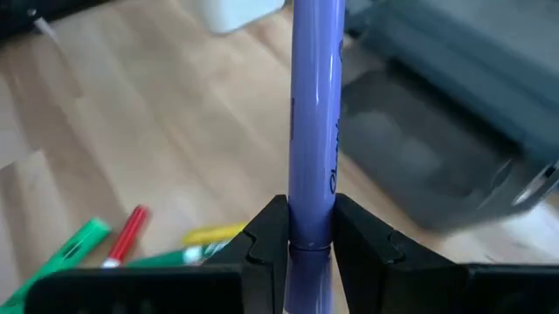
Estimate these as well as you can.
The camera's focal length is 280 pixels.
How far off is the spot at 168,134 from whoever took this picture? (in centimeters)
29.1 centimeters
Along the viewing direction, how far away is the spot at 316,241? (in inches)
3.6 inches
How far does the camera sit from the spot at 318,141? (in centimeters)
9.0 centimeters
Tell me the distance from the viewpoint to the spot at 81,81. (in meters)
0.334 meters
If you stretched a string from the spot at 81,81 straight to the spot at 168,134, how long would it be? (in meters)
0.145 meters
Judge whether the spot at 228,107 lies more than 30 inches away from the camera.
no
